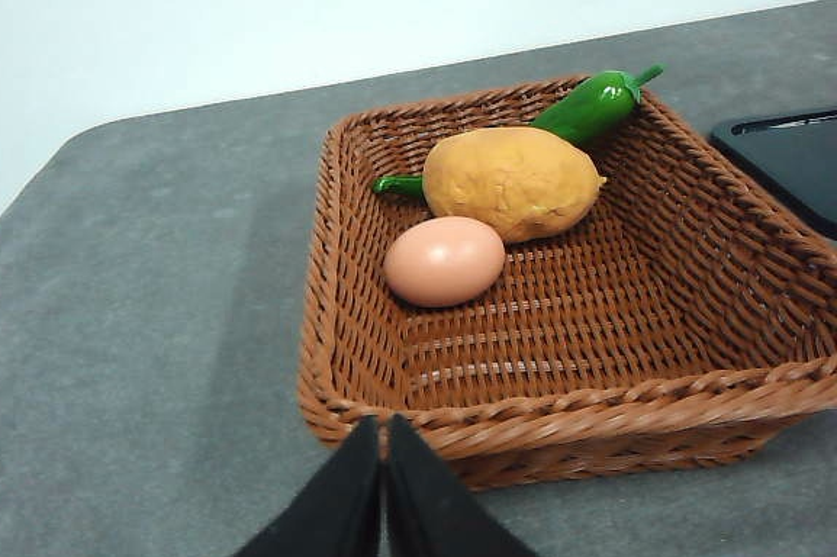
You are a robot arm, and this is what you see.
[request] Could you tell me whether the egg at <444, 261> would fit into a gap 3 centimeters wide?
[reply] No.
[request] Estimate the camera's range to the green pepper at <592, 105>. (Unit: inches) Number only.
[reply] 14.9
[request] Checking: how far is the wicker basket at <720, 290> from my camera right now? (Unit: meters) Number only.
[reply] 0.278
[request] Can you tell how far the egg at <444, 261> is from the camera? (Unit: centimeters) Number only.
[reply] 31.0
